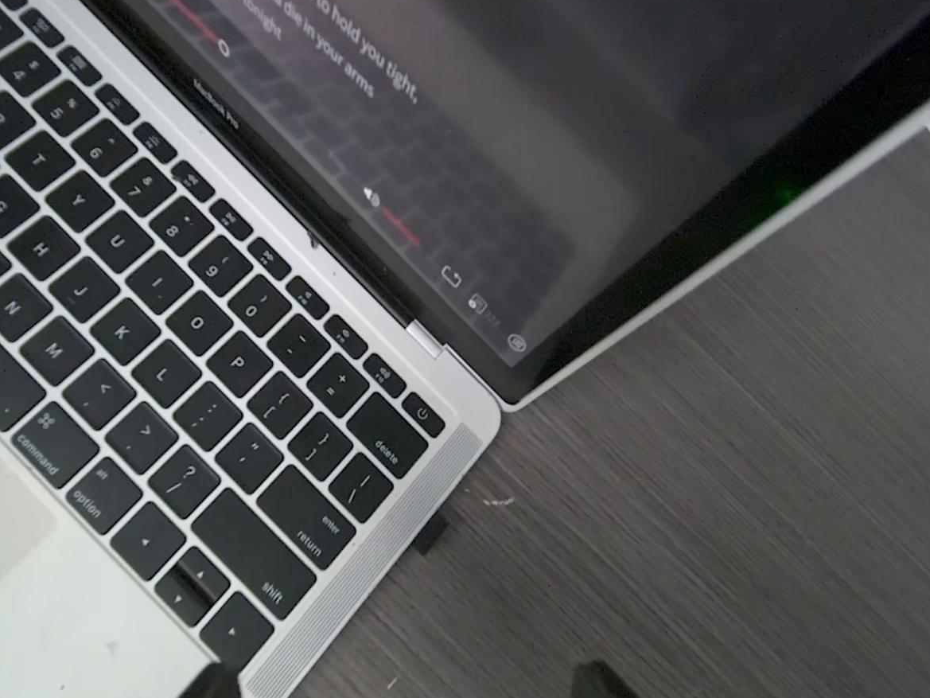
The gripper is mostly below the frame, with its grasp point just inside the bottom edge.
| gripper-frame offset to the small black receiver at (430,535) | right by 0.004 m, down by 0.039 m, forward by 0.081 m |
